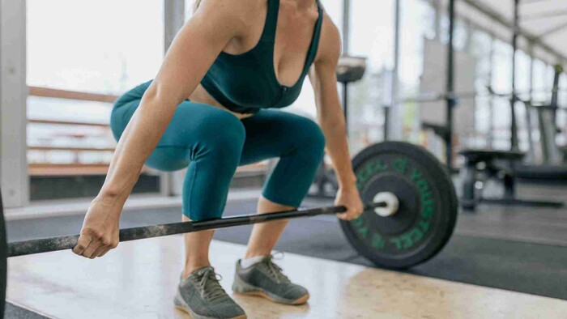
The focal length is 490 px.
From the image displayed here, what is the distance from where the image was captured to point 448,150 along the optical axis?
414cm

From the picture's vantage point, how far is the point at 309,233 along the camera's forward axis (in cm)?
260

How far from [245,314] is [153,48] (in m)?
0.68

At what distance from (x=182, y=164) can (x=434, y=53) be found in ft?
11.1

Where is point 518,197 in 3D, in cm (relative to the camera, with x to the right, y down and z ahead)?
(225, 37, 474)

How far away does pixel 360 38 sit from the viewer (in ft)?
18.2

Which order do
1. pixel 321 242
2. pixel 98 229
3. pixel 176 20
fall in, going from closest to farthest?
1. pixel 98 229
2. pixel 176 20
3. pixel 321 242

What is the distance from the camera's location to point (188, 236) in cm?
122

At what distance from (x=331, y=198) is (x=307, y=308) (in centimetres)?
306

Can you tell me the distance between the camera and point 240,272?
1.41 metres

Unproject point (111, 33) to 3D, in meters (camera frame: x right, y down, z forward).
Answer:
(-0.58, -0.43, 1.68)

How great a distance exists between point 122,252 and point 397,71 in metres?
4.63

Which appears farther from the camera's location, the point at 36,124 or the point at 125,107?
the point at 36,124

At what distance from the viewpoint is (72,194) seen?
119 inches

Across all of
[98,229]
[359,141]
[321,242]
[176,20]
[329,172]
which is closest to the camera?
[98,229]

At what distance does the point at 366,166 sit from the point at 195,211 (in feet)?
2.85

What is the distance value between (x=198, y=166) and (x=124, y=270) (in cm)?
75

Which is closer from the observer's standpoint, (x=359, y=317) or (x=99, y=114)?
(x=359, y=317)

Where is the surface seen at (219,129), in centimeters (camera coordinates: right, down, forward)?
(-14, -7, 108)

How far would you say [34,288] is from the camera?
56.1 inches

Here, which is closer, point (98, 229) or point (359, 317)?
point (98, 229)

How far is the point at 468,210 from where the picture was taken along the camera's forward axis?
3.73 meters

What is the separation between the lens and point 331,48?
1.30 meters
